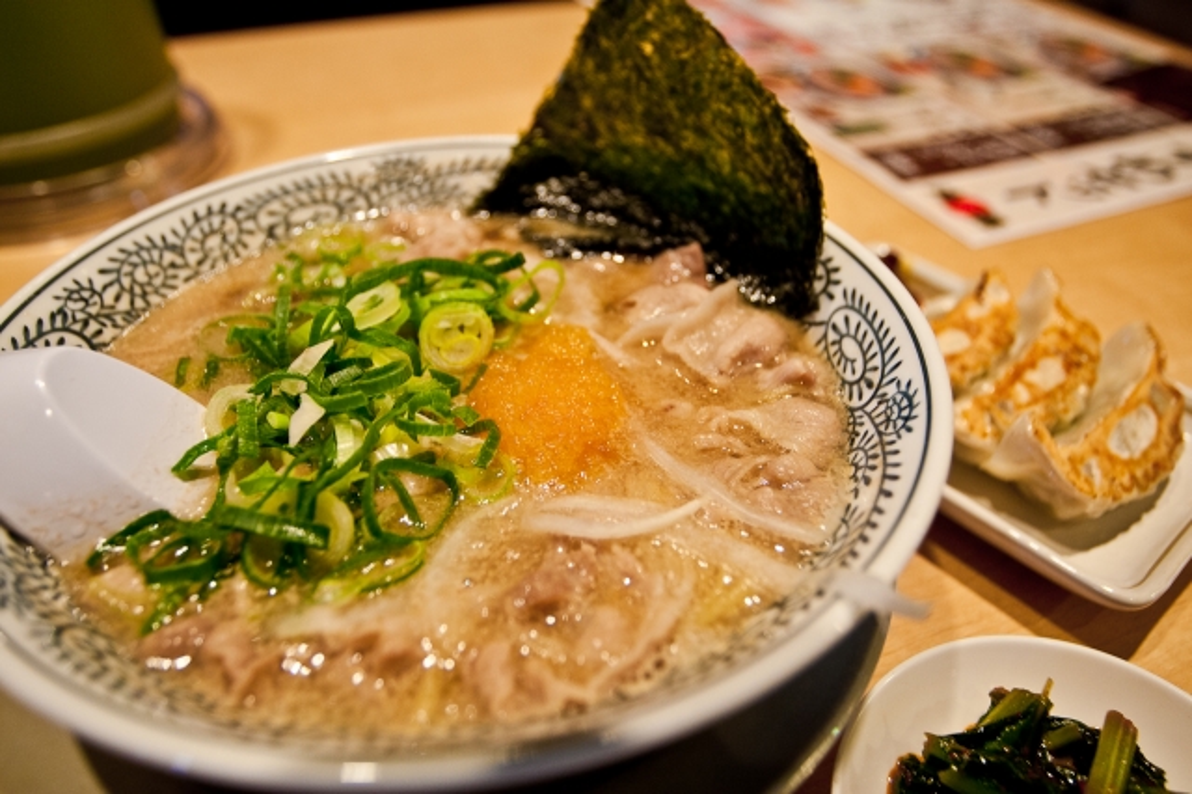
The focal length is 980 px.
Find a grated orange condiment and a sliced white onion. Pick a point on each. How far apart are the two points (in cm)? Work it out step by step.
Grated orange condiment: at (554, 407), depth: about 23.9 cm
Sliced white onion: at (608, 517), depth: about 22.0 cm
Offset across the image: about 2.8 cm
Depth offset = 23.9 - 22.0 = 1.9 cm
Straight-line distance = sqrt(offset across the image^2 + depth offset^2) = sqrt(2.8^2 + 1.9^2) = 3.4 cm
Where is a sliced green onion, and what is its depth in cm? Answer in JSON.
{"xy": [272, 526], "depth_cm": 20.0}
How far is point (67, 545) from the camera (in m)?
0.21
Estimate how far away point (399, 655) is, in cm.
19.2
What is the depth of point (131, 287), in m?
0.28
